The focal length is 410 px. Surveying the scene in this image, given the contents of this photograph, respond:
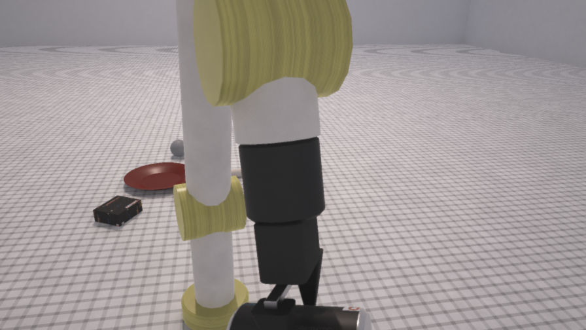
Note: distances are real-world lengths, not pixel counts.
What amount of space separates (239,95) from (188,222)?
34.2 centimetres

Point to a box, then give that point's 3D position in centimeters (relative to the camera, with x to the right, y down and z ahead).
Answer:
(118,211), at (-40.4, 10.6, 95.6)

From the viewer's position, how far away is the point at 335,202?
108.1cm

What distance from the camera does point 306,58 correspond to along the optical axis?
0.274 metres

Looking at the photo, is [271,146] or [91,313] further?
[91,313]

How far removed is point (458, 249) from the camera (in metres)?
0.886

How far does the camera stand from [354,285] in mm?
770

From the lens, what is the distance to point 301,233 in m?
0.294

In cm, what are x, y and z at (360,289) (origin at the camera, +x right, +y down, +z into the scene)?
(12.3, 22.9, 76.0)

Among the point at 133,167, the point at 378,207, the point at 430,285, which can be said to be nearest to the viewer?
the point at 430,285

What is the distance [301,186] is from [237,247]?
0.624 metres

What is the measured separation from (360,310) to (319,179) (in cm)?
11.1

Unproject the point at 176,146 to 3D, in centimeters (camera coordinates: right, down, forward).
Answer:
(-37.3, -6.0, 133.4)

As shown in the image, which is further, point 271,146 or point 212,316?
point 212,316

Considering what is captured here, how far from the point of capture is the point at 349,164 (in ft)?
4.372

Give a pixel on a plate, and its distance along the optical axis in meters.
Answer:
(156, 176), 1.208 meters

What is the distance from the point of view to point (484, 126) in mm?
1756

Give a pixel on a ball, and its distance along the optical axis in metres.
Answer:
[177, 148], 1.334 metres

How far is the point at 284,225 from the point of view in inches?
11.52

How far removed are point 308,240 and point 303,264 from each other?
20mm
